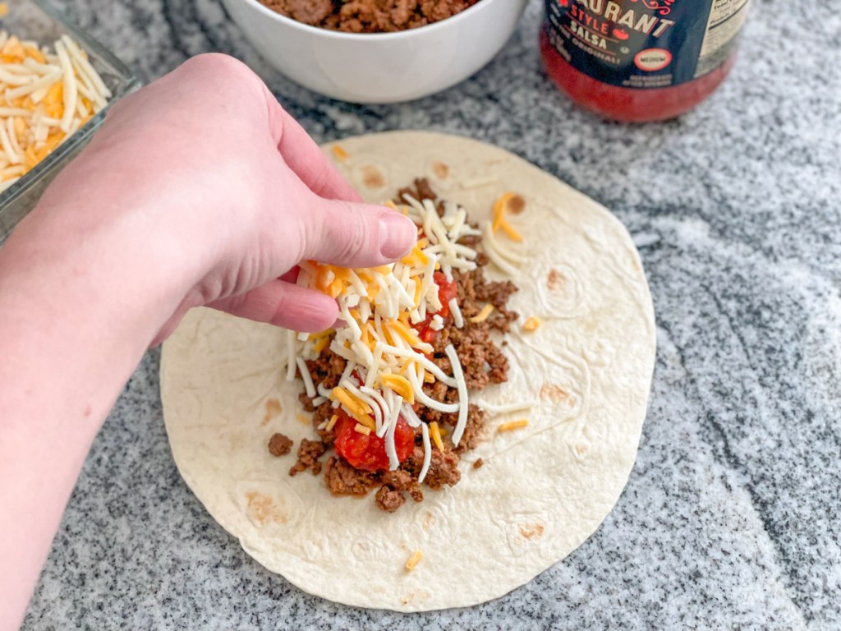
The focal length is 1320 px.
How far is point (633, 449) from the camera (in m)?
0.620
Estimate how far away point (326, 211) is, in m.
0.542
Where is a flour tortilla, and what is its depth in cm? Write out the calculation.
Location: (517, 465)
Opposite edges: (232, 532), (641, 277)
Size in pixels = sqrt((641 - 232)^2 + (532 - 277)^2) = 482 px
Real size ≈ 23.0 cm
Depth = focal length * real size / size in pixels = 1320 * 23.0 / 482 = 63.0 cm
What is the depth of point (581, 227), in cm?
65.9
